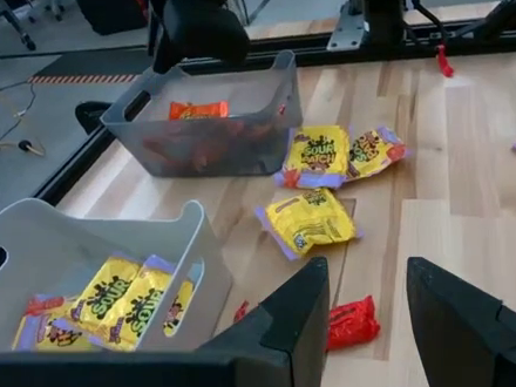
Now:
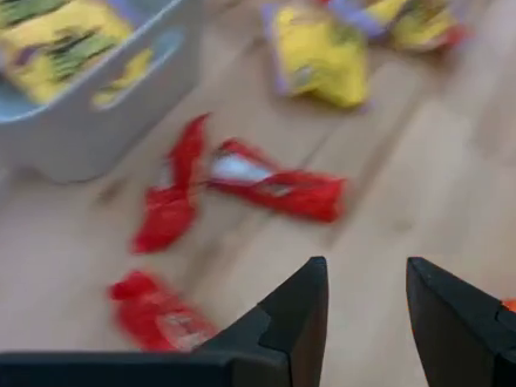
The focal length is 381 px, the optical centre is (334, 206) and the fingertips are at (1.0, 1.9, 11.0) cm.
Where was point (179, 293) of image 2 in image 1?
out of view
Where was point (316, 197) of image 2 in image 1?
[353, 319]
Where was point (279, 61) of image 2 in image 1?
[280, 240]
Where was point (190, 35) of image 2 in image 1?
[210, 257]
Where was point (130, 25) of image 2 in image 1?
[170, 274]
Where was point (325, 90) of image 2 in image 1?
[321, 243]
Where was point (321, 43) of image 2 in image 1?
[303, 213]
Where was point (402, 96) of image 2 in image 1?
[383, 211]
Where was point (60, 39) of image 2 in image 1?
[133, 307]
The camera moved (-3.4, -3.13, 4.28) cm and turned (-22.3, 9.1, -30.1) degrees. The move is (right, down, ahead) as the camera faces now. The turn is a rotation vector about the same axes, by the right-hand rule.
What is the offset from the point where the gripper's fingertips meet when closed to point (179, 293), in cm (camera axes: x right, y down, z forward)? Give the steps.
Same point in image 1: out of view, so can't triangulate
Depth ≈ 21.0 cm
Right of the camera = (x − centre x) × depth ÷ focal length = (179 − 334) × 21.0 ÷ 381 = -8.5 cm
Down from the camera = (y − centre y) × depth ÷ focal length = (293 − 206) × 21.0 ÷ 381 = 4.8 cm
From the fingertips = (right, down, depth) − fingertips = (-8.5, 4.8, 21.0) − (1.0, 1.9, 11.0) = (-9.5, 2.9, 10.0) cm
Is that point where the fingertips would close? no
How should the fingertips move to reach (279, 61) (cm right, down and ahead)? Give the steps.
Same point in image 1: (280, 240)
Lens distortion: small
With the camera's turn undone = (280, 240) rotated by (22.3, -9.1, 30.1) degrees = (243, 41)
Disparity in x = 243 − 279 = -36 px
Pixels from centre = 243 − 334 = -91 px
Depth = (focal length × move right − pixels from centre × move ahead) ÷ disparity = (381 × (-3.4) − (-91) × 4.28) ÷ (-36) = (-1295.4 − (-389.48)) ÷ (-36) = -905.92 ÷ (-36) = 25.2 cm
Right of the camera = (x − centre x) × depth ÷ focal length = (279 − 334) × 25.2 ÷ 381 = -3.6 cm
Down from the camera = (y − centre y) × depth ÷ focal length = (61 − 206) × 25.2 ÷ 381 = -9.6 cm
From the fingertips = (right, down, depth) − fingertips = (-3.6, -9.6, 25.2) − (1.0, 1.9, 11.0) = (-4.6, -11.5, 14.2) cm
Is that point where the fingertips would close? no
